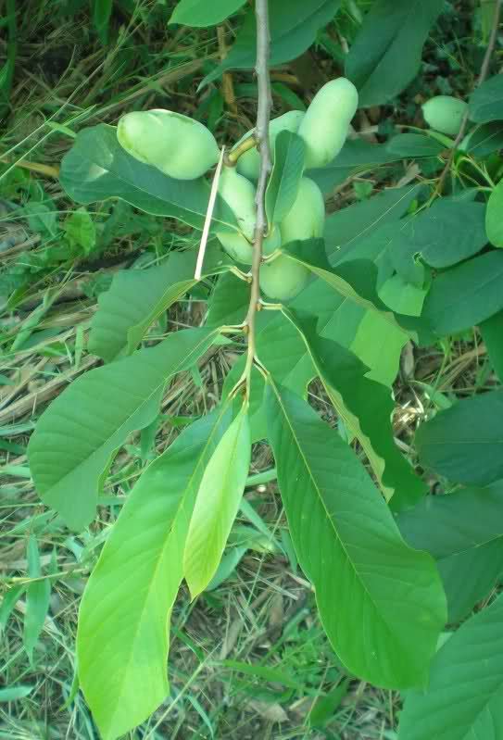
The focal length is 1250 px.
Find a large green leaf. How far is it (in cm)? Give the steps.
Pixel: (355, 551)
Opposite edges: (271, 382), (416, 684)
Span in pixels = √((416 - 271)² + (684 - 382)²) = 335 px
Physical span ≈ 25.9 cm
Depth = focal length × physical span / span in pixels = 1250 × 25.9 / 335 = 96.6 cm
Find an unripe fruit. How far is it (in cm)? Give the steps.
Pixel: (169, 143)
Opposite edges: (118, 124), (218, 160)
Span in pixels = √((218 - 118)² + (160 - 124)²) = 106 px
Physical span ≈ 8.4 cm
Depth = focal length × physical span / span in pixels = 1250 × 8.4 / 106 = 99.1 cm
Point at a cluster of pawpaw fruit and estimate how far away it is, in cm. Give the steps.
Pixel: (240, 180)
Opposite edges: (118, 130), (321, 196)
Span in pixels = √((321 - 118)² + (196 - 130)²) = 213 px
Physical span ≈ 17.8 cm
Depth = focal length × physical span / span in pixels = 1250 × 17.8 / 213 = 104.5 cm
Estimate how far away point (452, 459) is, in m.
1.318
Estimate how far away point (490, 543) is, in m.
1.235
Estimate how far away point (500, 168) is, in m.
1.350
